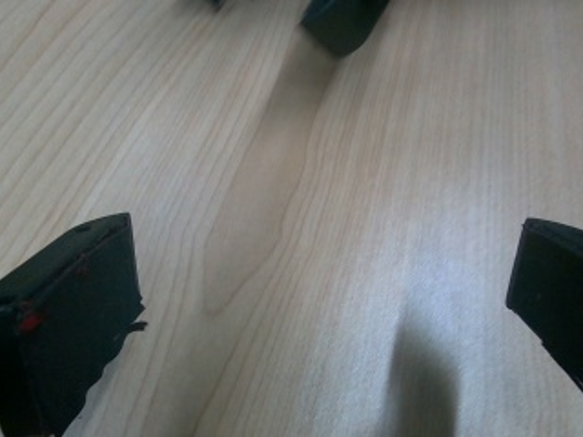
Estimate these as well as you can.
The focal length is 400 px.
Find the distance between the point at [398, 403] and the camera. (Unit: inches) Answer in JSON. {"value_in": 4.3}
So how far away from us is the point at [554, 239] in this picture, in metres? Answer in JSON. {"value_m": 0.078}
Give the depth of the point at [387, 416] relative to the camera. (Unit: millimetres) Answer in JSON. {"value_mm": 106}
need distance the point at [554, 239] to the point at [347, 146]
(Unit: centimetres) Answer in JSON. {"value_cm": 8.6}
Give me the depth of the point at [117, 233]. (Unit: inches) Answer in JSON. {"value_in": 3.0}
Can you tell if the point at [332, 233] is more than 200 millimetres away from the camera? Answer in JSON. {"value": false}
